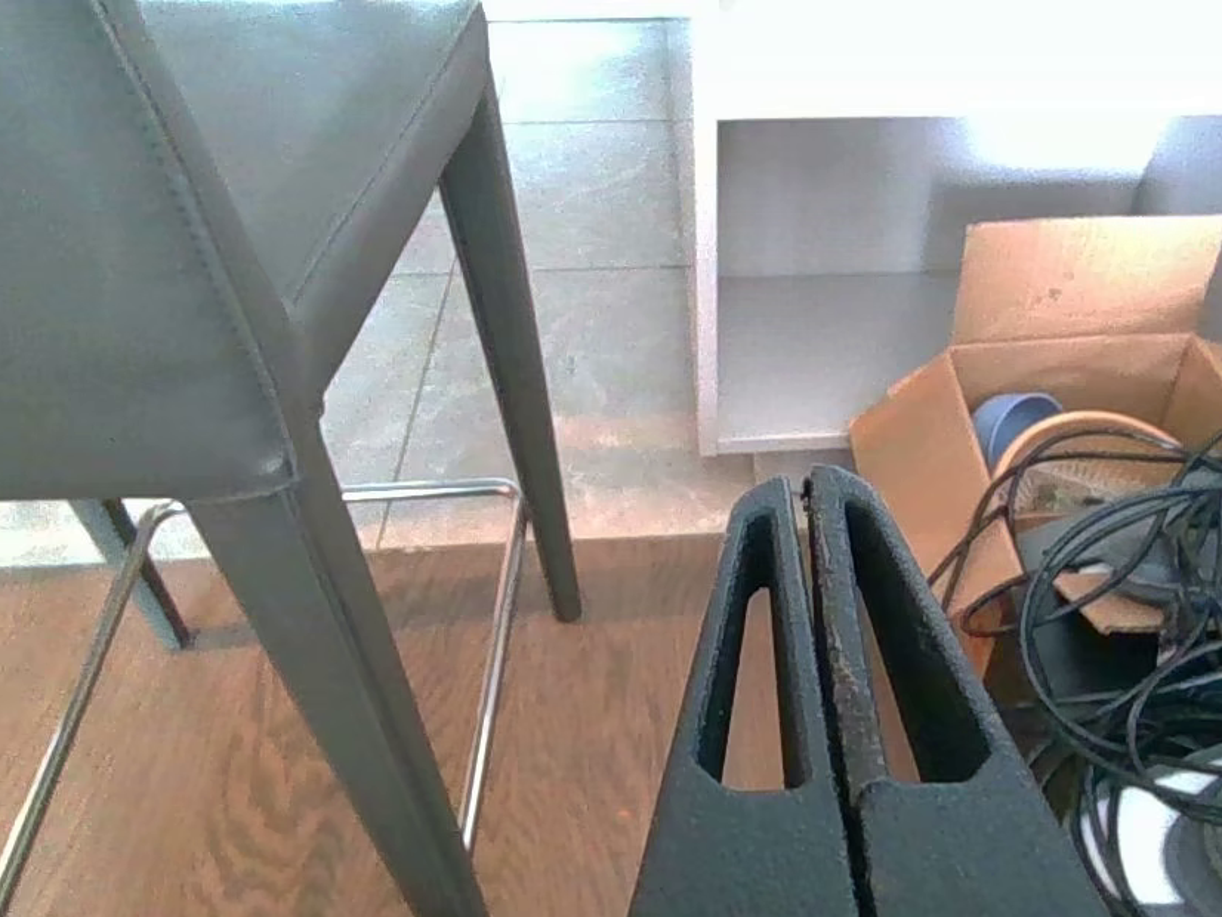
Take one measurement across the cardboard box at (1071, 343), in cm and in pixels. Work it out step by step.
Actual span ≈ 36.2 cm
Opposite edges: (851, 443), (1207, 283)
Span in pixels = √((1207 − 851)² + (443 − 283)²) = 390 px
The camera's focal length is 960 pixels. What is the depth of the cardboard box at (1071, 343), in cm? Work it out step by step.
Depth = focal length × actual span ÷ span in pixels = 960 × 36.2 ÷ 390 = 89.1 cm
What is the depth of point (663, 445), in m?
1.164
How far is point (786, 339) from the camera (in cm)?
113.8
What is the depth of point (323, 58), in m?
0.484
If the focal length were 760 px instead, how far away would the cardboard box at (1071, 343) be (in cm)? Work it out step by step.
Depth = focal length × actual span ÷ span in pixels = 760 × 36.2 ÷ 390 = 70.5 cm
